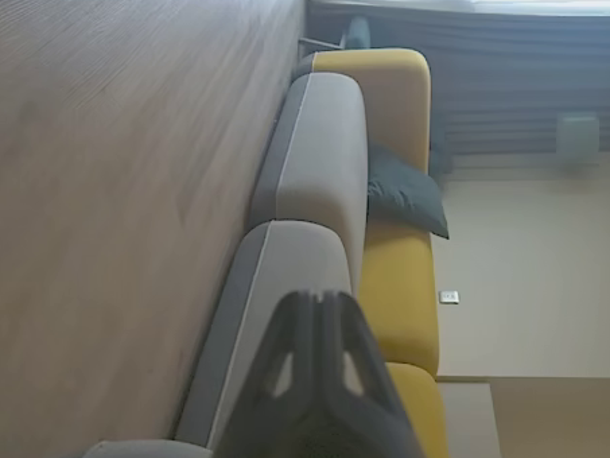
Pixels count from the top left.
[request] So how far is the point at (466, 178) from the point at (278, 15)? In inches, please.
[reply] About 68in
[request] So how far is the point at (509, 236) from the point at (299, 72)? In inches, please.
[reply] About 57in
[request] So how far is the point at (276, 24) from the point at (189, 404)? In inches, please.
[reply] About 73in
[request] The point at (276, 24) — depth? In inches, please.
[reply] About 112in
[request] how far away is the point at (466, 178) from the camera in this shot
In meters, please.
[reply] About 4.04m
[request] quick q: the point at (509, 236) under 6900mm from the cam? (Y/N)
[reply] Y
